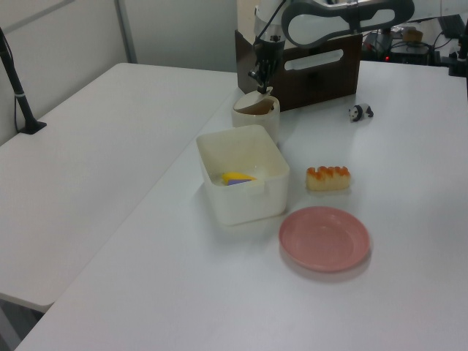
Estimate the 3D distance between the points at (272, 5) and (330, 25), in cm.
15.9
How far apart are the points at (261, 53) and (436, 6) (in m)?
0.405
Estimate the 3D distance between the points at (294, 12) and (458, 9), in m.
0.317
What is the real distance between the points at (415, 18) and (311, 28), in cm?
20.6
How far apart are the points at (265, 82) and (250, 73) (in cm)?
7.5
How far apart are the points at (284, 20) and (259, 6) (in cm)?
11.9
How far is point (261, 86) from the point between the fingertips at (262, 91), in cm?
2.9
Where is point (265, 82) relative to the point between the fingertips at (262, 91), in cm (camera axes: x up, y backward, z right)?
1.4, 3.9, 0.7
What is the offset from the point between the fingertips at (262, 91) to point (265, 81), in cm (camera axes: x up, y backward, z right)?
1.7, 4.4, 0.7
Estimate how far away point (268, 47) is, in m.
1.085
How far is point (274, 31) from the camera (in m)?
1.044
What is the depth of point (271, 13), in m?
1.014
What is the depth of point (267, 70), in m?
1.154
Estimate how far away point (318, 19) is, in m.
0.903
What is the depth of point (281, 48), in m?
1.101
